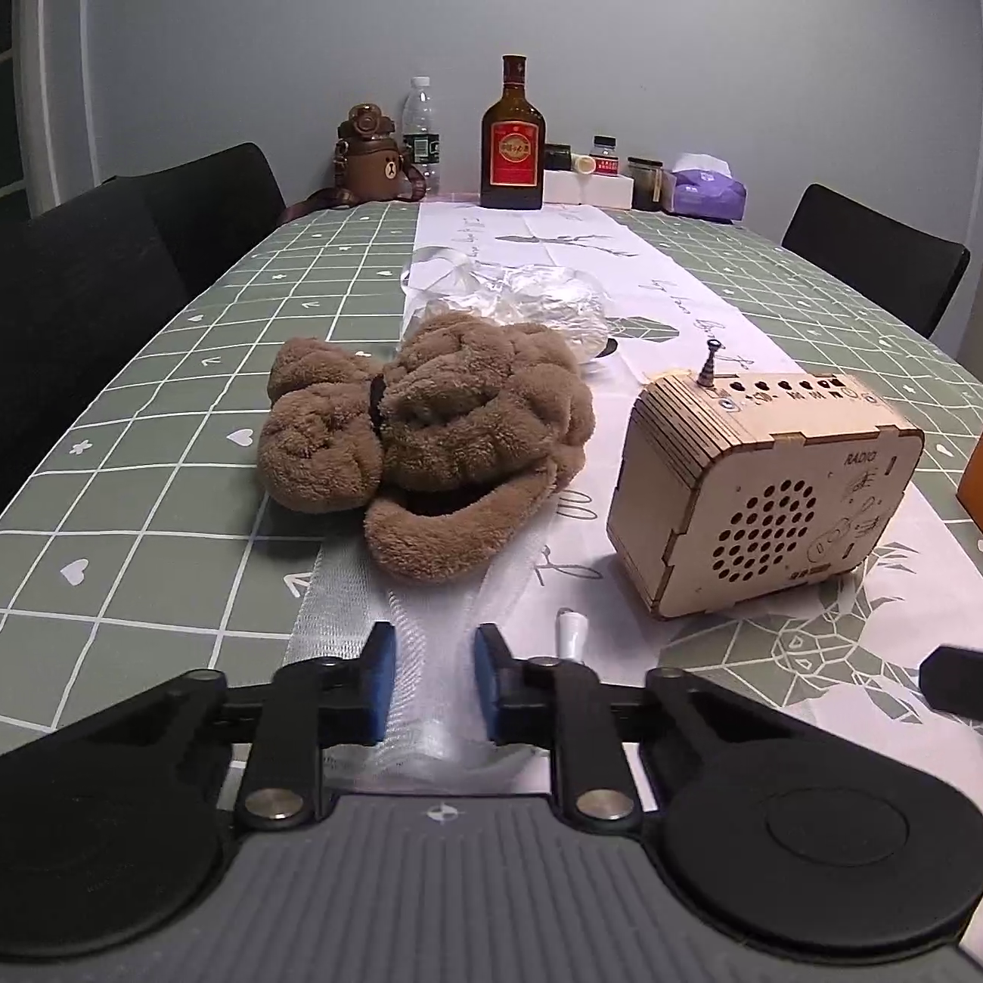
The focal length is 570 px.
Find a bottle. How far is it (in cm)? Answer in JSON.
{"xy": [512, 128], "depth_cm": 69.1}
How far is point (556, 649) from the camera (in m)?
0.169
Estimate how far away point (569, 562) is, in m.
0.199
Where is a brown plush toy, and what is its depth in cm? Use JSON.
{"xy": [453, 438], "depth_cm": 18.8}
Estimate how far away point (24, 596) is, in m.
0.180
